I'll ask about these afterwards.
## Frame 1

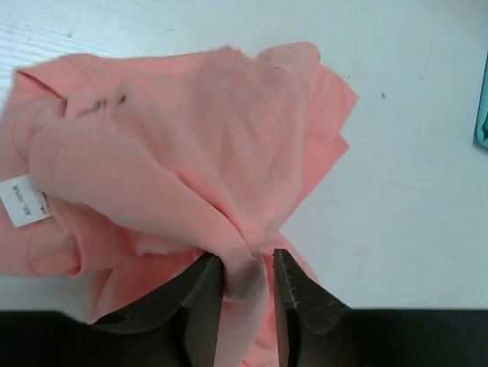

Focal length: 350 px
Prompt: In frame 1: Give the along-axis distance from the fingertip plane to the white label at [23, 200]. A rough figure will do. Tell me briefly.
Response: Approx. 2 in.

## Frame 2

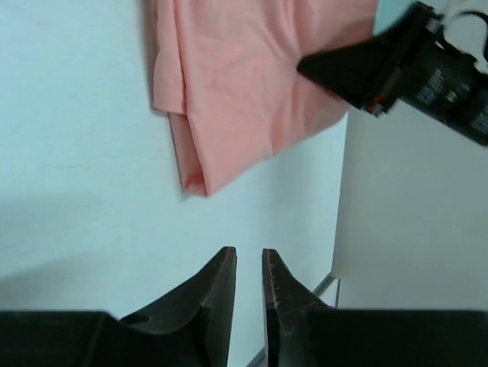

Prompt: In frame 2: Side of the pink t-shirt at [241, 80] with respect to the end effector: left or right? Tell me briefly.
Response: From what I can see, left.

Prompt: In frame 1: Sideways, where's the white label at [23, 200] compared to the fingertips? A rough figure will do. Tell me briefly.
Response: Approximately 5 in left.

